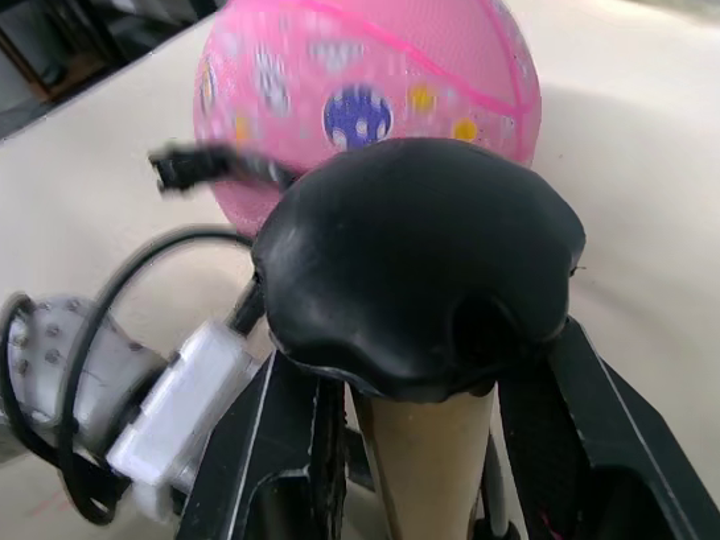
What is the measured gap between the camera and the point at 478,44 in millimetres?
207

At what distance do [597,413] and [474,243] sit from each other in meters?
0.03

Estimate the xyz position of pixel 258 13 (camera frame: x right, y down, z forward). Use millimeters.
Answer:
(-41, -105, 212)

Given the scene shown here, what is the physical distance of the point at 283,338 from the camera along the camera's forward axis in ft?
0.21

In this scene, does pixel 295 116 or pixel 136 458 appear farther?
pixel 295 116

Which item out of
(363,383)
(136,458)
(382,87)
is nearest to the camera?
(363,383)

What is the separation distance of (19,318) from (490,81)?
0.719 feet

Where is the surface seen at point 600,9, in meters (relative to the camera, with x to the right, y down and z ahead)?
(0.209, -0.226, 0.445)

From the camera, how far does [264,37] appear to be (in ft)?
0.68

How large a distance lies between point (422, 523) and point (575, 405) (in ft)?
0.23

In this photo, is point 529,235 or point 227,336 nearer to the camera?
point 529,235

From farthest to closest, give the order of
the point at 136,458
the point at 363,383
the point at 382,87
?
the point at 382,87 > the point at 136,458 > the point at 363,383

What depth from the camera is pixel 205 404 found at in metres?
0.14

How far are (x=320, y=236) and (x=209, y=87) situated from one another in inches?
7.34

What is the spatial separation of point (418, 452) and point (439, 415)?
0.047 feet

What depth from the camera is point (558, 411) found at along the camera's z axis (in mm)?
63

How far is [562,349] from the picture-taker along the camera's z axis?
0.223 feet

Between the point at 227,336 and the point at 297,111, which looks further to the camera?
the point at 297,111

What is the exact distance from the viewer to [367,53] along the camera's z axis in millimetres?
198

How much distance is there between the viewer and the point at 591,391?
0.06 metres

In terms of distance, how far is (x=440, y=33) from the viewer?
20.2cm

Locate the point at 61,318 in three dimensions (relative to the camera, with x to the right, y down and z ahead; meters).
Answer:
(-0.127, 0.021, 0.217)
